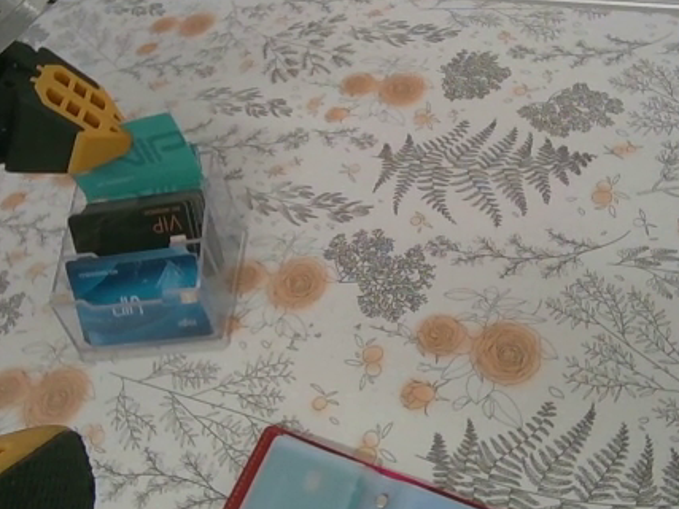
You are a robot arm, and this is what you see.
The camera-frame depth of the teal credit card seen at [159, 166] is 41 centimeters.
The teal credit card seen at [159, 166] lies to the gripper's left.
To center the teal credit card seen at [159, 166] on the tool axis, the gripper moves 16 centimeters to the left and 7 centimeters down.
